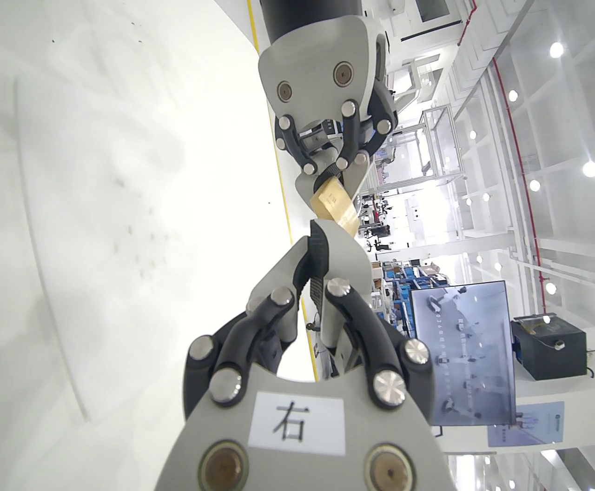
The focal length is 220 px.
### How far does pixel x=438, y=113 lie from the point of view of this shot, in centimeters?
Around 313.1 centimeters

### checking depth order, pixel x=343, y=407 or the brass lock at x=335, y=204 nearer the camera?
Pixel x=343, y=407

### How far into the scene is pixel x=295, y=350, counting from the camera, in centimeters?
Around 50.0 centimeters

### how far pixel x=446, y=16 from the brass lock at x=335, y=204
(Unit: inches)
Around 316.9 inches

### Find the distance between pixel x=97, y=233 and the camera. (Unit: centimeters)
Around 19.6 centimeters

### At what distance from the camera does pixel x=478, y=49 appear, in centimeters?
Around 473.2 centimeters

